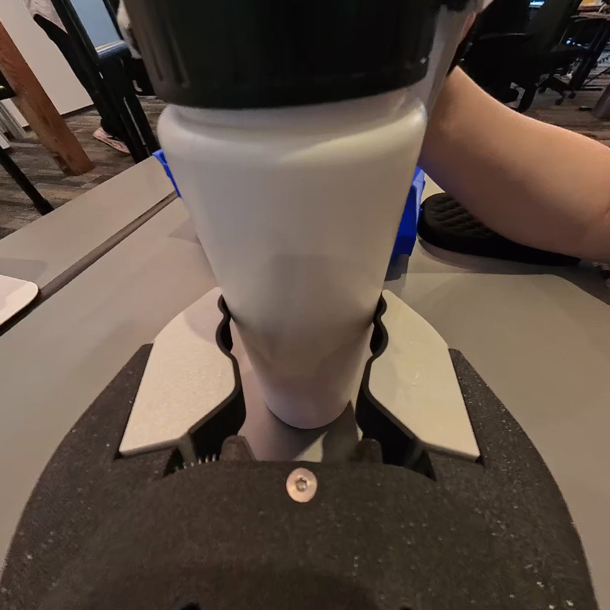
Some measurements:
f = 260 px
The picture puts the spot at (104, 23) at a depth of 63cm.
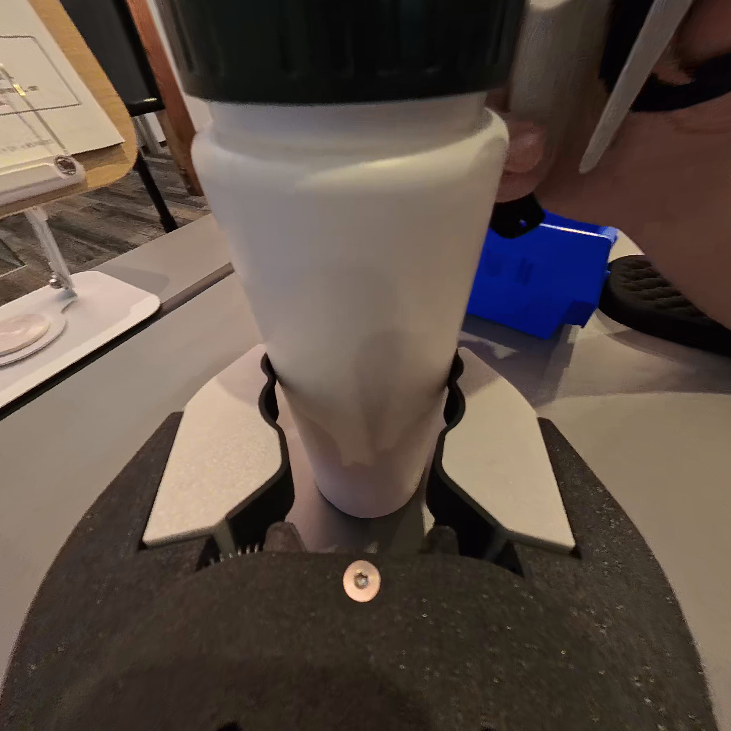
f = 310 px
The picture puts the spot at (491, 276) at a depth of 27cm.
